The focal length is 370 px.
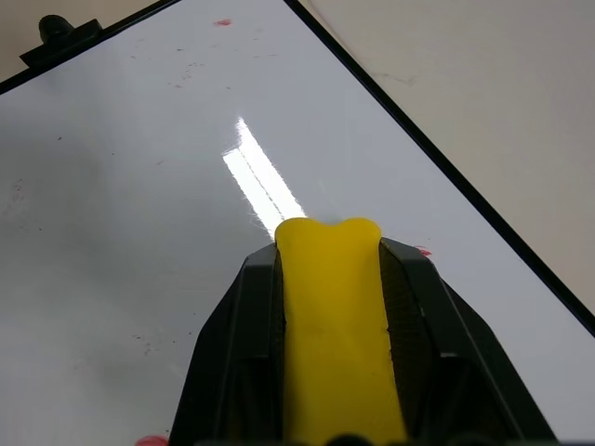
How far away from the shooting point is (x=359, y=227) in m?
0.101

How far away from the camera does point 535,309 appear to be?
4.25 inches

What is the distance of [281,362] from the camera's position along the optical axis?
72mm

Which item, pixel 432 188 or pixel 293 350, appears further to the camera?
pixel 432 188

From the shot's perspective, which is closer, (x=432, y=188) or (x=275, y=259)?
(x=275, y=259)

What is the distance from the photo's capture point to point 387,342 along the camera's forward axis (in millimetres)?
84

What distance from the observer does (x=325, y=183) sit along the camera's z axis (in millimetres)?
125

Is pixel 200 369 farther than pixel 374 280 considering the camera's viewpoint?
No

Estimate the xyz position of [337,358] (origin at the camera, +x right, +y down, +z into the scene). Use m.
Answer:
(0.010, 0.030, 0.080)

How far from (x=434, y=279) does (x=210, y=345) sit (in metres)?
0.046

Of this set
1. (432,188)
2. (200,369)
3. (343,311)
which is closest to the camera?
(200,369)

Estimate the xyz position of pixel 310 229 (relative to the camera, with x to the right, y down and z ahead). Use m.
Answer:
(0.005, 0.002, 0.100)

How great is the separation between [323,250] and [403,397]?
0.038 m

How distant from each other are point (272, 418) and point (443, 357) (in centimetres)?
3.2

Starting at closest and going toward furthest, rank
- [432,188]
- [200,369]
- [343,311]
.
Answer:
[200,369] → [343,311] → [432,188]

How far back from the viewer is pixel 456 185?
12.4cm

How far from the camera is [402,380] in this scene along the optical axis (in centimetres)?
7.5

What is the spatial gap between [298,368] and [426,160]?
0.279 ft

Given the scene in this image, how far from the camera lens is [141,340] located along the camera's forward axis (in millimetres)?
116

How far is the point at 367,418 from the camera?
75mm

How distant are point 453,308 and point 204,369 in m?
0.046

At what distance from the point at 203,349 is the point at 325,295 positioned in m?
0.034

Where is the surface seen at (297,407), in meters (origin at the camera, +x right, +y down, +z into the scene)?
(0.001, 0.038, 0.075)
